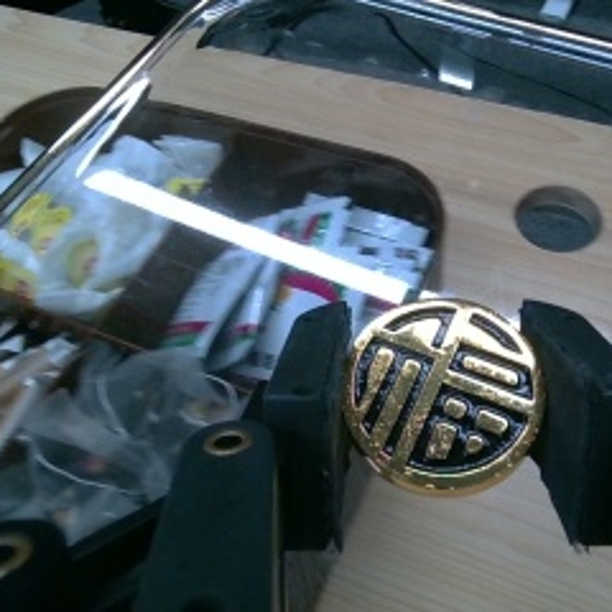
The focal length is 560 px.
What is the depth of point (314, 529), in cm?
7.5
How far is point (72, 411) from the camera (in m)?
0.214
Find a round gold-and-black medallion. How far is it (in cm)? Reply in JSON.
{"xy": [444, 388], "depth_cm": 8.8}
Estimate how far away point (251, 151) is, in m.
0.293
